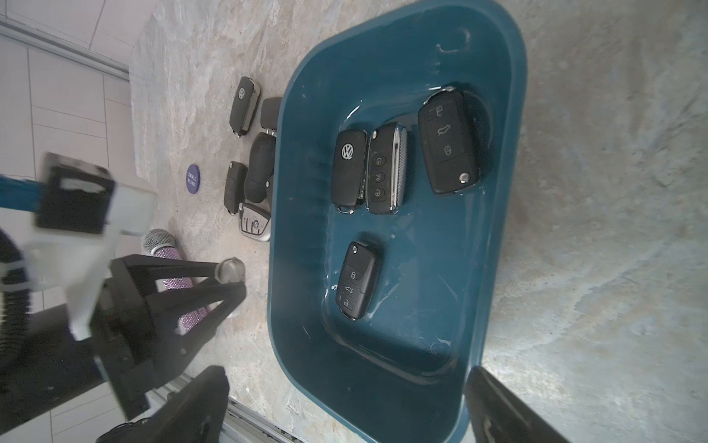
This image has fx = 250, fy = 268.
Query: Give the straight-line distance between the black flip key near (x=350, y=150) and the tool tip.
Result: 172 millimeters.
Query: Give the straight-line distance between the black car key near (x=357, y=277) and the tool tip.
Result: 127 millimeters.
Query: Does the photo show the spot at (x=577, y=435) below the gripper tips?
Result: Yes.
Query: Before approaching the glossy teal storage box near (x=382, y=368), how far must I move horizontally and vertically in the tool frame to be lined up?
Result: 33 millimeters right, 109 millimeters down.
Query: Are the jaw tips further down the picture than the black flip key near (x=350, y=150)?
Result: Yes.
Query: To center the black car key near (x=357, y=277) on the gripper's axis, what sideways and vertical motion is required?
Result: 11 millimeters right, 43 millimeters down.
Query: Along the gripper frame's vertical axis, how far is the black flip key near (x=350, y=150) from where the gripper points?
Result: 52 millimeters up.
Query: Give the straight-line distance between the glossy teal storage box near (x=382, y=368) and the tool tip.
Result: 142 millimeters.
